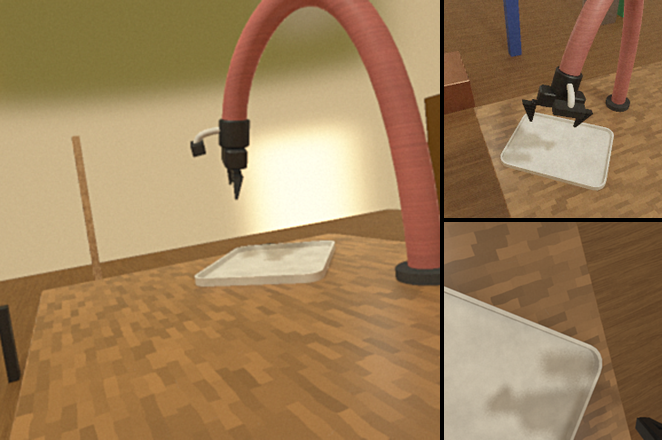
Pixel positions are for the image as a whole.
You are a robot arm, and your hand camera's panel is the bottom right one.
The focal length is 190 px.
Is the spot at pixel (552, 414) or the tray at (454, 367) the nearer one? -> The closer one is the tray at (454, 367).
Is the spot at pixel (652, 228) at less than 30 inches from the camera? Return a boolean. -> False
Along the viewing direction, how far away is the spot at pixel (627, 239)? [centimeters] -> The depth is 102.7 centimeters.
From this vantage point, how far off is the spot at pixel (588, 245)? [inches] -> The spot at pixel (588, 245) sits about 37.3 inches away.
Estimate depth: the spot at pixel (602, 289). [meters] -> Maybe 1.010 meters.
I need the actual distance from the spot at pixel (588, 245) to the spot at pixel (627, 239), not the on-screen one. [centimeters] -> It's about 22.9 centimeters.
